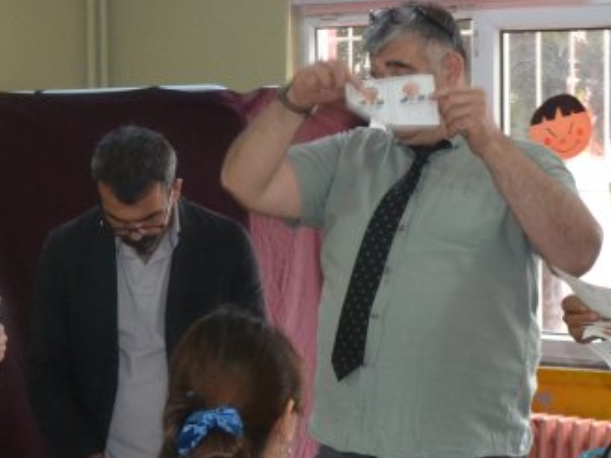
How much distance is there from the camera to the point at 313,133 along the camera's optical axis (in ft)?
18.4

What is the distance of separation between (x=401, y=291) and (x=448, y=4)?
139 inches

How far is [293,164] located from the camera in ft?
11.1

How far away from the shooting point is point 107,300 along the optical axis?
385 centimetres

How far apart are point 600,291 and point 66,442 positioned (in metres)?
1.46

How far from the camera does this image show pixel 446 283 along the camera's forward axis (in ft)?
10.4

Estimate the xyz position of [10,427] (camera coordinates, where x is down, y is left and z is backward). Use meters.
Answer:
(0.70, 1.04, -6.51)

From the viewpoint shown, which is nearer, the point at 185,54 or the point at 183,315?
the point at 183,315

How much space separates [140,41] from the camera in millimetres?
7512

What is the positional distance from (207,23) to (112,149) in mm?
3566

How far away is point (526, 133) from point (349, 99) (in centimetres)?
345

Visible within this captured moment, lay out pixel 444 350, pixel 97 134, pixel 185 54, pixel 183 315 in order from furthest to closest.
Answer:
pixel 185 54 → pixel 97 134 → pixel 183 315 → pixel 444 350

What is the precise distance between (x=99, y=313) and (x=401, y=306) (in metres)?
0.90

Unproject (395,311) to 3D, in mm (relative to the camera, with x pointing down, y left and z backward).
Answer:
(143, -156, -3178)

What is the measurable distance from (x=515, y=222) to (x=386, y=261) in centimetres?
24

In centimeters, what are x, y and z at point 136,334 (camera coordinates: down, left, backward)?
(22, 35, -383)

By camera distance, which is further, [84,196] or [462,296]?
[84,196]

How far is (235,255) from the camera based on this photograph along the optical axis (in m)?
3.86

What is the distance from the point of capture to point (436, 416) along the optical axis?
312 centimetres

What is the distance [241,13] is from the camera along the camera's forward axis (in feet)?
23.5

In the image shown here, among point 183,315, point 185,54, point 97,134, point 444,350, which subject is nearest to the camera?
point 444,350

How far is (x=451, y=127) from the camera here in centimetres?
307

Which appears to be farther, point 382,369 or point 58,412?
point 58,412
